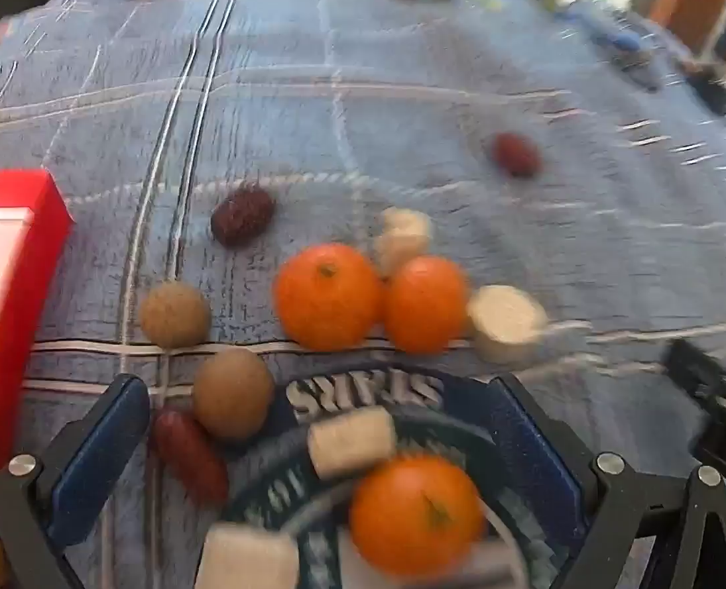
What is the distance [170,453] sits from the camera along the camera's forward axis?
92 mm

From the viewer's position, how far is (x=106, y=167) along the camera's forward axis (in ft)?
0.473

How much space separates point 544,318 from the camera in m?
0.147

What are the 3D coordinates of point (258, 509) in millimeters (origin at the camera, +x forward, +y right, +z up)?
(100, -27, -60)

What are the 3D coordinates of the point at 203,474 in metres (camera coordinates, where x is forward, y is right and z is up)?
(0.092, -0.039, -0.047)

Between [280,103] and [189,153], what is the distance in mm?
54

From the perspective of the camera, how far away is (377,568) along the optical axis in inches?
3.64

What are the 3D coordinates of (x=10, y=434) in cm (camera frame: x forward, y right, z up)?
(8.7, -10.7, -4.8)

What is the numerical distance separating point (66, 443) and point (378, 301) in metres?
0.089

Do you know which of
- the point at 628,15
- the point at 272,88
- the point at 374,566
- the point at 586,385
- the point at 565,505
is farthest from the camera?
the point at 628,15

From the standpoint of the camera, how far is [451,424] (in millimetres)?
123

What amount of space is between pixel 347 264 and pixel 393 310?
0.020 metres

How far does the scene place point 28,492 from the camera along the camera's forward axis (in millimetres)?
49

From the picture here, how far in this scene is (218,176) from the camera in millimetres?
151

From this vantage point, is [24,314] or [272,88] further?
[272,88]

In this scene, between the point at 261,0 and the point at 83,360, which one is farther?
the point at 261,0

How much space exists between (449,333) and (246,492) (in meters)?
0.074

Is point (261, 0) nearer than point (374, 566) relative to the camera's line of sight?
No

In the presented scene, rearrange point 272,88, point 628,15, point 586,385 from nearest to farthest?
point 586,385 → point 272,88 → point 628,15

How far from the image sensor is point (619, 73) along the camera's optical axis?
30.5 cm

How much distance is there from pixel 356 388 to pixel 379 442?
0.026 metres

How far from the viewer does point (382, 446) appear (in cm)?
10.0

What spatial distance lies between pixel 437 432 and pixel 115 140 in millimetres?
179
